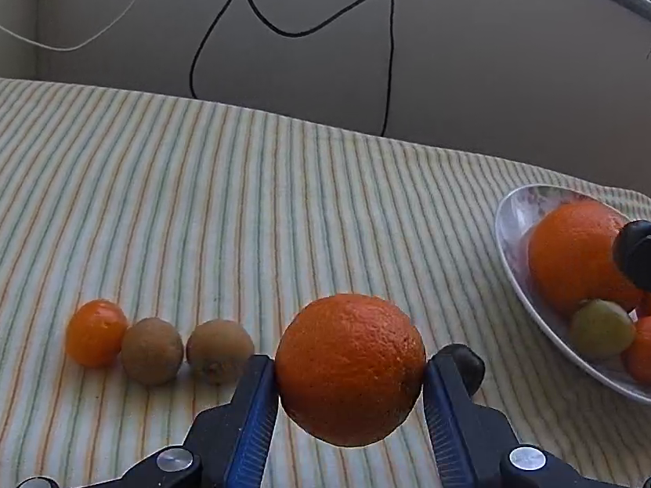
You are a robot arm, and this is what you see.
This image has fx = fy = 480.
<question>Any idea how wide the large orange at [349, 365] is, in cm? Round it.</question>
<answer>roughly 3 centimetres</answer>
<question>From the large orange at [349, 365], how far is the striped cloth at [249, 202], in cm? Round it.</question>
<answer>approx 18 centimetres</answer>
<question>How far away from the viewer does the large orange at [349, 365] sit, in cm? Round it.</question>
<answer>It's 10 centimetres away.</answer>
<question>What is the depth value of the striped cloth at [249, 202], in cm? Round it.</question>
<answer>It's 26 centimetres away.</answer>
